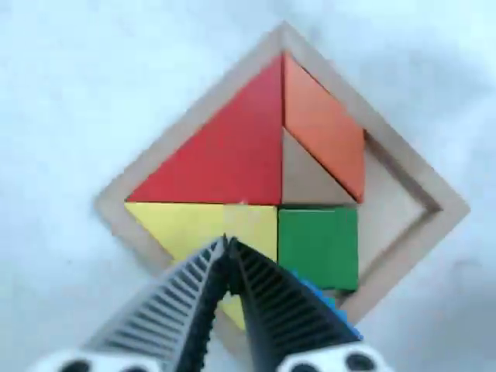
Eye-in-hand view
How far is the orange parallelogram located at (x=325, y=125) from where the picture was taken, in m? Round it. 0.15 m.
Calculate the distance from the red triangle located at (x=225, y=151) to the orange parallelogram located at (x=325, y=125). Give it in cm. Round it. 4 cm.
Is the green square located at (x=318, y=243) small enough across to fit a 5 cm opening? Yes.
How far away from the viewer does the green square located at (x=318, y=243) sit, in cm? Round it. 15 cm.
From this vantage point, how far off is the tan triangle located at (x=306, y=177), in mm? 151 mm.
